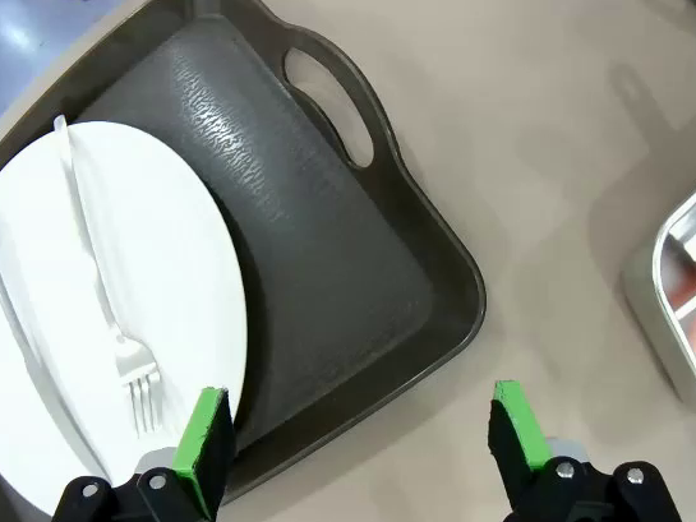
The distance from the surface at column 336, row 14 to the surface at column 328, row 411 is 23.4 centimeters.
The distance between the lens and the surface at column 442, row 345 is 21.1 centimeters.
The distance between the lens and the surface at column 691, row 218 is 20.9 centimeters.
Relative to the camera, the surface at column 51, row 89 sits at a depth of 25.4 centimeters.
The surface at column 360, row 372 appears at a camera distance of 23.2 centimeters.
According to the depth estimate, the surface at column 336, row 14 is 26.5 centimeters from the camera.
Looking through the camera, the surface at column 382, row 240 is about 24.0 centimeters away.
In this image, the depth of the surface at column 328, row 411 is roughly 22.1 centimeters.
